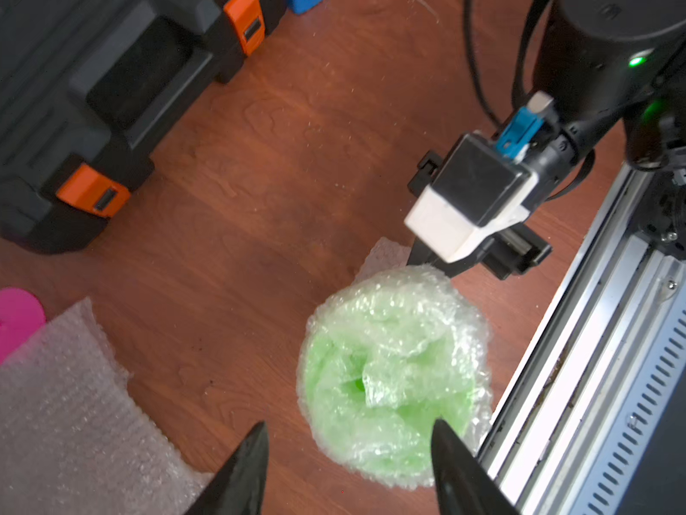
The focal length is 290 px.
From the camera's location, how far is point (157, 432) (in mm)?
293

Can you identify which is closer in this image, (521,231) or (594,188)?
(521,231)

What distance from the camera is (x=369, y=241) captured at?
320 mm

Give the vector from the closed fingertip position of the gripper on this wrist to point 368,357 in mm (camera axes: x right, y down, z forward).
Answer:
(9, -5, 49)

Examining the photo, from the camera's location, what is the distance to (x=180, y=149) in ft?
1.105

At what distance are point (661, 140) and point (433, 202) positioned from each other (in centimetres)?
15.3

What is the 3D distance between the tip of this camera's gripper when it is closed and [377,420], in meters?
0.051

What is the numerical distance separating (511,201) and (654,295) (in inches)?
13.16

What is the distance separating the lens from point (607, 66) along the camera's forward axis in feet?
0.422

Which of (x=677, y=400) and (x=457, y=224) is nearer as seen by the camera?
(x=457, y=224)

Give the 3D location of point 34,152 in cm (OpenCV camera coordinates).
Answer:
(-26.2, -8.4, 25.8)

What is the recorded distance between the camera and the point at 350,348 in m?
0.145

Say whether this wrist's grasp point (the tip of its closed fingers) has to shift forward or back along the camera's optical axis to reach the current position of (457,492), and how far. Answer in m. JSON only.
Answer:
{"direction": "back", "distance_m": 0.024}

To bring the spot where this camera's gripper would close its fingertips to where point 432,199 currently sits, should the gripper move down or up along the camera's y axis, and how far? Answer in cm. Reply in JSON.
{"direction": "up", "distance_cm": 7.7}

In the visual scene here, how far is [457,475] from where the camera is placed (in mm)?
69

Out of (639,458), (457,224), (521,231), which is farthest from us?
(639,458)

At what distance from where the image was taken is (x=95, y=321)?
308mm

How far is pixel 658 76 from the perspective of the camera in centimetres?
15.3

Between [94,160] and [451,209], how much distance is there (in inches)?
12.12

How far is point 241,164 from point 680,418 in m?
0.544

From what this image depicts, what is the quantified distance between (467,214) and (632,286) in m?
0.334

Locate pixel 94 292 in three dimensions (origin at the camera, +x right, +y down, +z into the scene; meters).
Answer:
(-0.264, 0.036, 0.317)

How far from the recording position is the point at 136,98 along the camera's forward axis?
0.979ft

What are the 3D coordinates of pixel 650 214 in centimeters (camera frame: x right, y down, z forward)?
(34.6, -4.5, 31.0)

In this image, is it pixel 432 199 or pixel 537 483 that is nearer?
pixel 432 199

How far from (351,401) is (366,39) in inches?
14.80

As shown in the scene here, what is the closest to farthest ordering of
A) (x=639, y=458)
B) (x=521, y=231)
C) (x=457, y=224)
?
(x=457, y=224)
(x=521, y=231)
(x=639, y=458)
